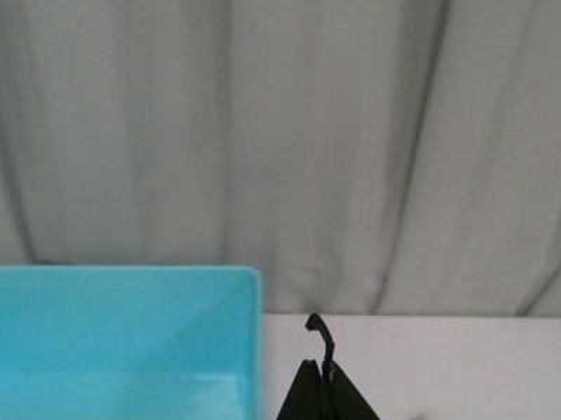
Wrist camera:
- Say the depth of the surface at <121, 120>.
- approx. 0.396 metres
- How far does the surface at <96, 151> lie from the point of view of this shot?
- approx. 0.408 metres
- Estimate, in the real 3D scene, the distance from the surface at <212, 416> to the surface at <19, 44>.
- approx. 0.294 metres
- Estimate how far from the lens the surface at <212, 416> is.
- approx. 0.410 metres
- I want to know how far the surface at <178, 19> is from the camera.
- approx. 0.367 metres
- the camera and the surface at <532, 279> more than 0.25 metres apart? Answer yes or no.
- yes
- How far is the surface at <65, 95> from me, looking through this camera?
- approx. 0.383 metres
